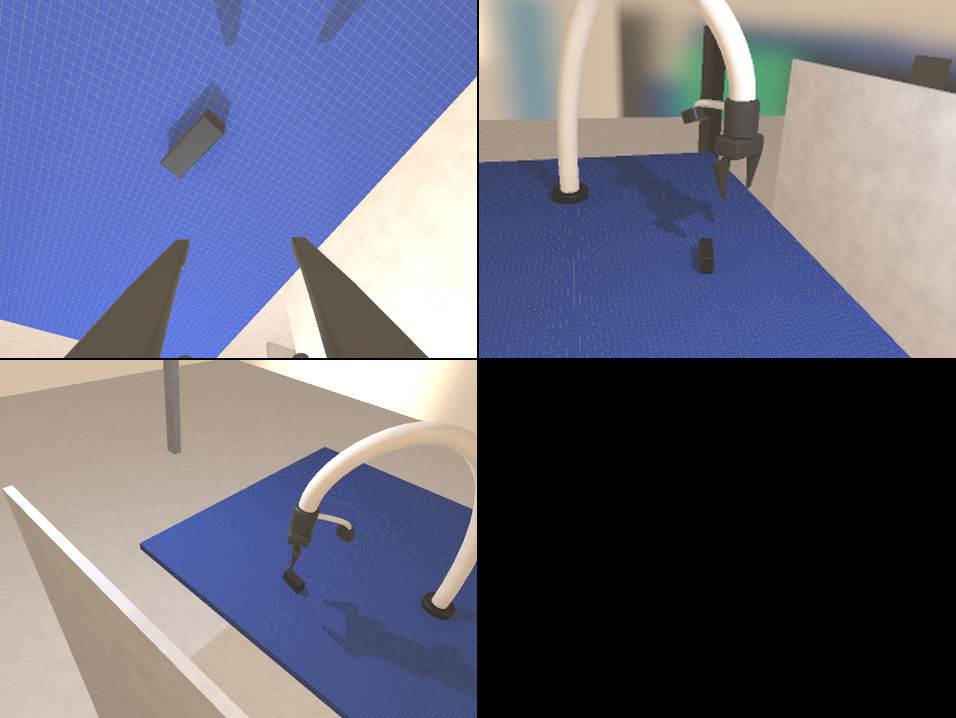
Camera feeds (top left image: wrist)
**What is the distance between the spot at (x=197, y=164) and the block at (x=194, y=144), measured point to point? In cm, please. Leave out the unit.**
5.1

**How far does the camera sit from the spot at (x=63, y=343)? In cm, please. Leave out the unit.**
185.5

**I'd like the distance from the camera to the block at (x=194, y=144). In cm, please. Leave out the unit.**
23.0

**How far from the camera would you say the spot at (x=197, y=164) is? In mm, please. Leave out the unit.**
278

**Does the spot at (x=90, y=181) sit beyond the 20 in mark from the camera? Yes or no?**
No.

